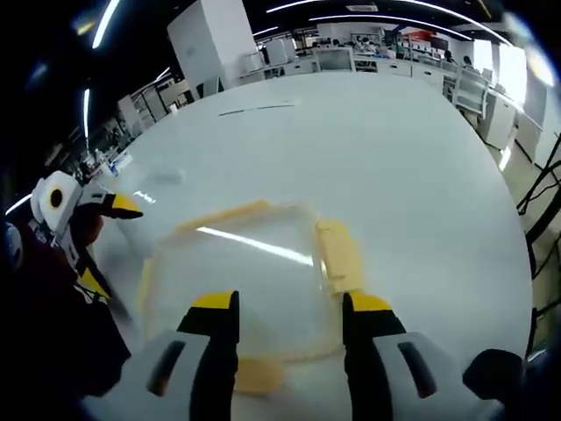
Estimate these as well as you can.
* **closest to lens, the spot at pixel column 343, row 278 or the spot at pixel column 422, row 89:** The spot at pixel column 343, row 278.
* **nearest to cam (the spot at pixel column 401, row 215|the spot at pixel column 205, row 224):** The spot at pixel column 401, row 215.
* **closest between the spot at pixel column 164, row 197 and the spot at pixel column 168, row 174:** The spot at pixel column 164, row 197.
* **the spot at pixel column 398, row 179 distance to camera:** 18.6 centimetres.
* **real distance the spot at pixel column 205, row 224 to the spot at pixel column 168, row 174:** 22.9 centimetres.
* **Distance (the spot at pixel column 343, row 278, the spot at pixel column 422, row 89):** 72.0 centimetres.
